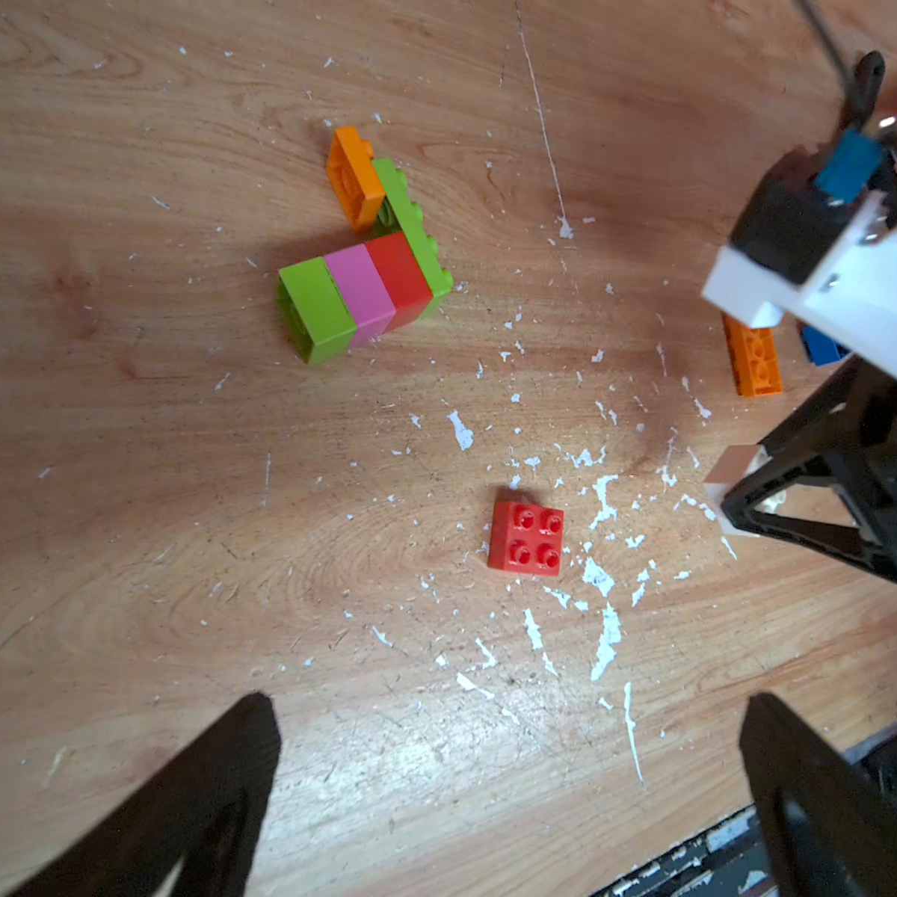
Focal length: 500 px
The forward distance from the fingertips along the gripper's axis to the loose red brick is 5 inches.
